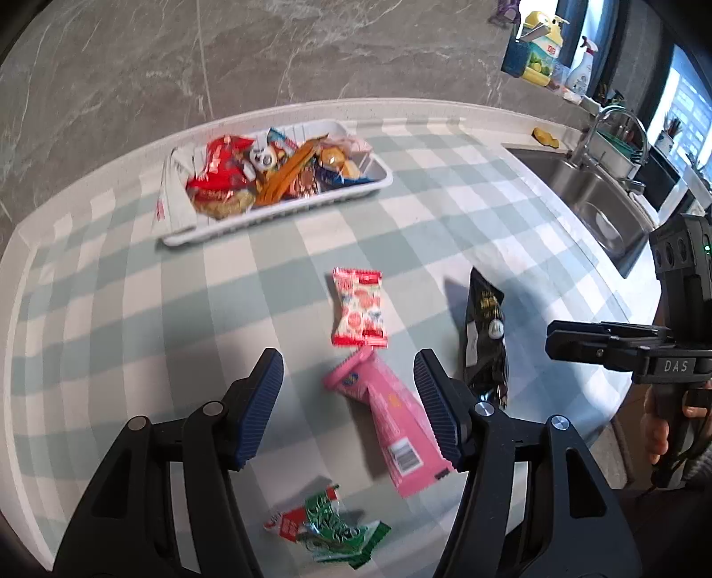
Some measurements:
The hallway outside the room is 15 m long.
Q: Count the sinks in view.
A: One sink
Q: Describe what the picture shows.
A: A gripper reaches over a checked surface with a few wrapped packets and a white tray of snacks on it, while a hand holds another gripper device at the right, near a metal sink.
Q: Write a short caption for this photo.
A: Snack packets lie on a checked tablecloth near a sink, with gripper jaws in the foreground.
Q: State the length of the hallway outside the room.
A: The hallway is 15 m long.
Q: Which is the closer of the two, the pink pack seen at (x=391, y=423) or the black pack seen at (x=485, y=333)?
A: the pink pack
